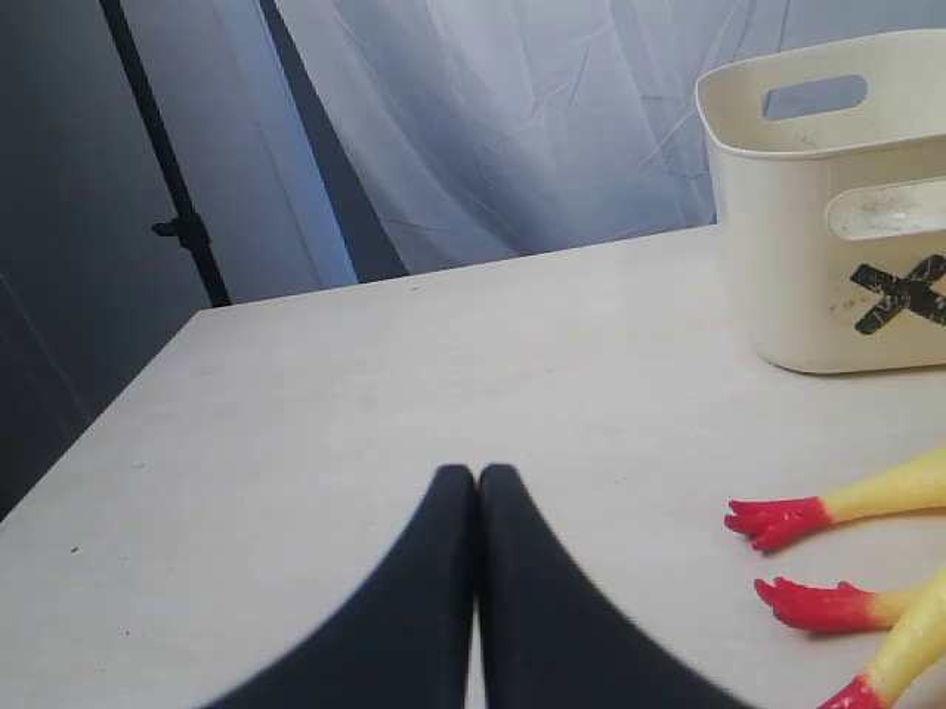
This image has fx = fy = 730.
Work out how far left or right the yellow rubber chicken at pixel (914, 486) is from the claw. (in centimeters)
19.9 cm to the right.

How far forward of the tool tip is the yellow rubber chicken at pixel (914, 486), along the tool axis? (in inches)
7.3 in.

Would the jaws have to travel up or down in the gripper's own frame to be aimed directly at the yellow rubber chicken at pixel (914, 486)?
Down.

